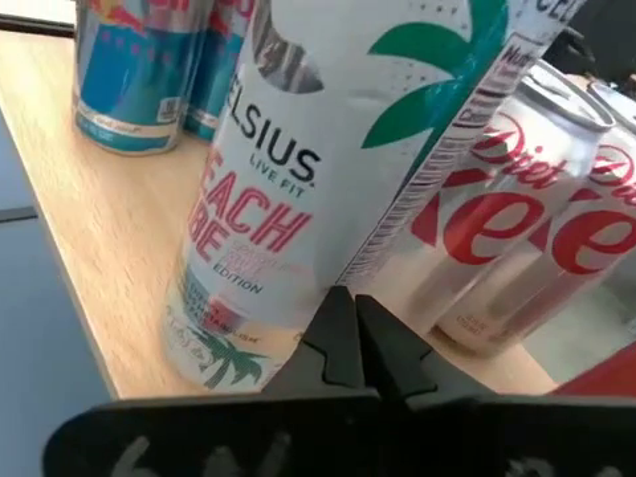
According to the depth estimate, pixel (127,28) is 172 mm from the camera.
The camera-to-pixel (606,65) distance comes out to 2488 mm.
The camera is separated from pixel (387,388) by 74 mm.
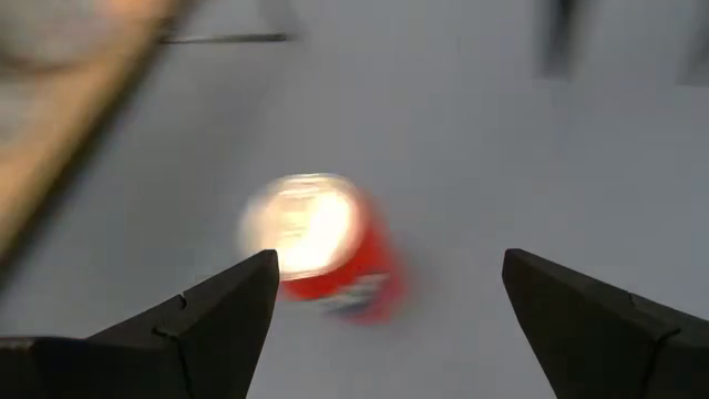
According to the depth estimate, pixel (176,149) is 408 mm from the camera.
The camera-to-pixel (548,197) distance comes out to 280 mm.
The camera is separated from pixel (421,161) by 323 mm.
